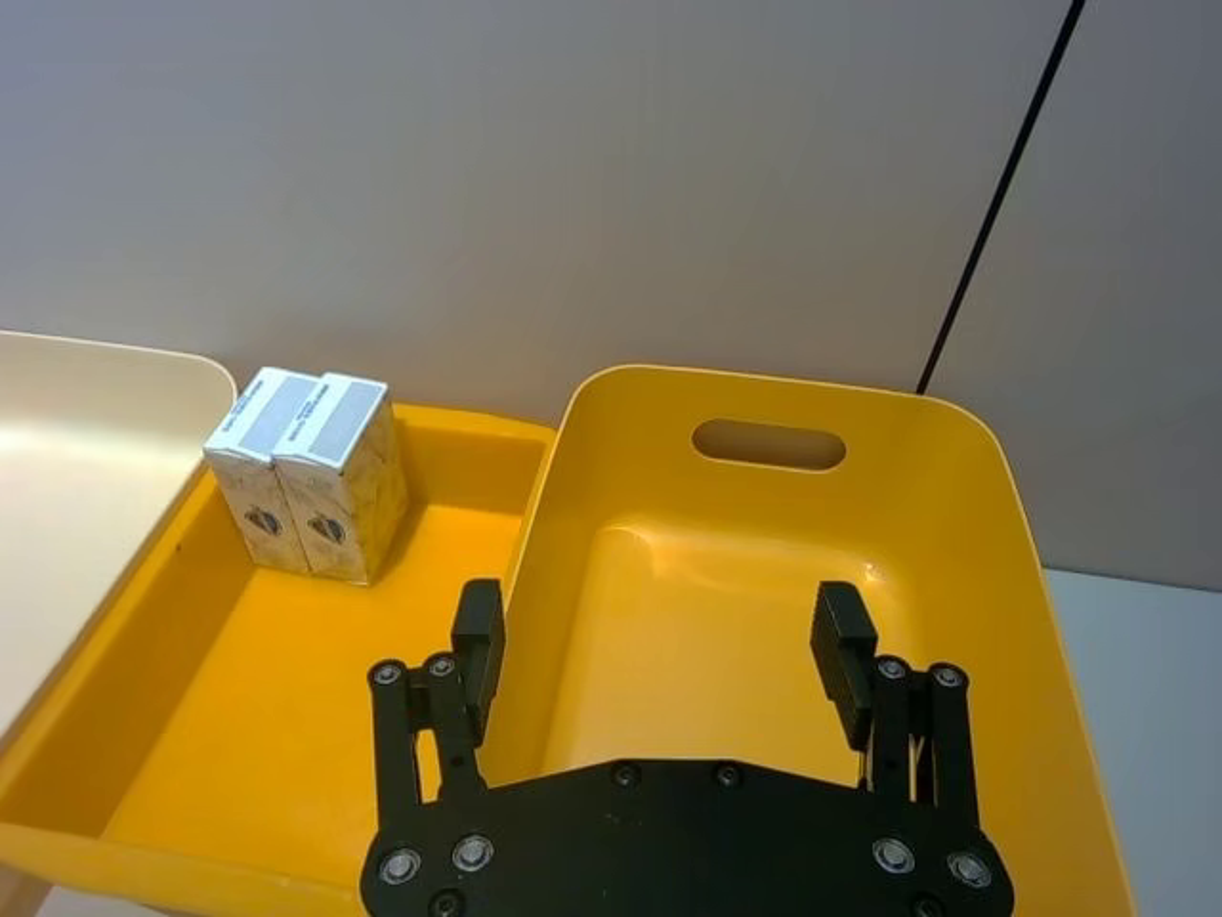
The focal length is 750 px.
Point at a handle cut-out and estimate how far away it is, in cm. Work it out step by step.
Position in the image: (768, 446)
Edges: (692, 436), (845, 454)
Apparent size = √((845 - 692)² + (454 - 436)²) = 154 px
Real size ≈ 8.2 cm
Distance from the camera = focal length · real size / apparent size = 750 · 8.2 / 154 = 39.9 cm
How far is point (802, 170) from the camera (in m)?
0.297
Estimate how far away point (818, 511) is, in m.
0.422
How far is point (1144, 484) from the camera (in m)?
0.383
